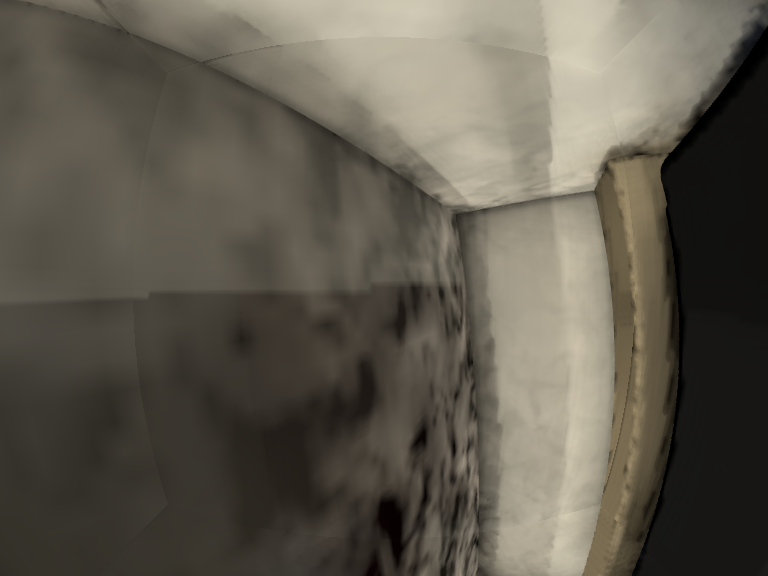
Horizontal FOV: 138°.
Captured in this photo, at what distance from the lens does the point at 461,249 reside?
26.5cm

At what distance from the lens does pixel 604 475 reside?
202mm

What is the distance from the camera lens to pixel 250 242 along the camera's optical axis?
7.4 centimetres

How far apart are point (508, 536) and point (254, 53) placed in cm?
39.5

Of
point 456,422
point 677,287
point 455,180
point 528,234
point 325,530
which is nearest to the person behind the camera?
point 325,530

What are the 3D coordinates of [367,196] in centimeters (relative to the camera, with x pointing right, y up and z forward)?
(-0.7, 3.9, 13.1)

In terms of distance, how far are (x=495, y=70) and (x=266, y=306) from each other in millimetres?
97

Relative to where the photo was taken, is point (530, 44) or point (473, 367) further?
point (473, 367)

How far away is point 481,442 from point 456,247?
17.6 centimetres

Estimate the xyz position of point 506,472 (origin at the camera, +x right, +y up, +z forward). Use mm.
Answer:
(113, -170, 245)

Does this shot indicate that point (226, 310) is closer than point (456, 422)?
Yes

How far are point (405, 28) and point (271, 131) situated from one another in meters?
0.048

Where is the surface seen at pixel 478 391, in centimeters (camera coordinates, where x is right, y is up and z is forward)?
(8.2, -9.0, 26.0)

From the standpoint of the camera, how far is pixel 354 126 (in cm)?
11.1

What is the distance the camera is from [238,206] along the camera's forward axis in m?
0.072

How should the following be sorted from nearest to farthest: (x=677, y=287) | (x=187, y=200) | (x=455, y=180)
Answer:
1. (x=187, y=200)
2. (x=677, y=287)
3. (x=455, y=180)

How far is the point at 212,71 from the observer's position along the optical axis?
6.3 centimetres

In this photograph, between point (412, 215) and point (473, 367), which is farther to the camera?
point (473, 367)

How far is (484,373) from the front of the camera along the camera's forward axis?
10.13 inches

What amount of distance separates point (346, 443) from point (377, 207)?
0.317 feet

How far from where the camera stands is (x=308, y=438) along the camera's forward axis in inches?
3.25

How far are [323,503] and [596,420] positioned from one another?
0.238 metres

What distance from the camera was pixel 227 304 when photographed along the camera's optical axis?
0.066 metres
